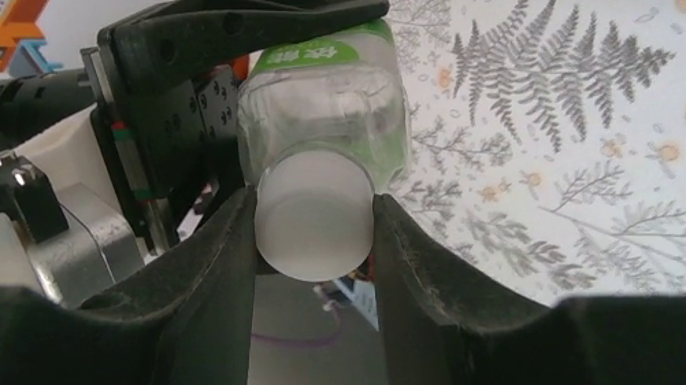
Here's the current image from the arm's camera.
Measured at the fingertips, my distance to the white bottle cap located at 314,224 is 12 millimetres.
